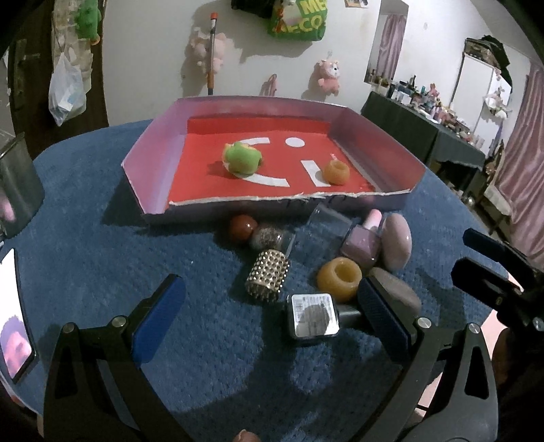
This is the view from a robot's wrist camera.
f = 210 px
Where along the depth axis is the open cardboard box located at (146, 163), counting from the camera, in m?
Roughly 0.170 m.

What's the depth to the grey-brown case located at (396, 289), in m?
It's about 0.136 m away.

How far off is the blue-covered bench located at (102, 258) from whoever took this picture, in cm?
13.9 cm.

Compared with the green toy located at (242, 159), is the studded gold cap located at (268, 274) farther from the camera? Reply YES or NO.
NO

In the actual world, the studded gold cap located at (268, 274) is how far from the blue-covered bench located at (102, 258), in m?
0.147 m

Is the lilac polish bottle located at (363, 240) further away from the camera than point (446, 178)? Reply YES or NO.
NO

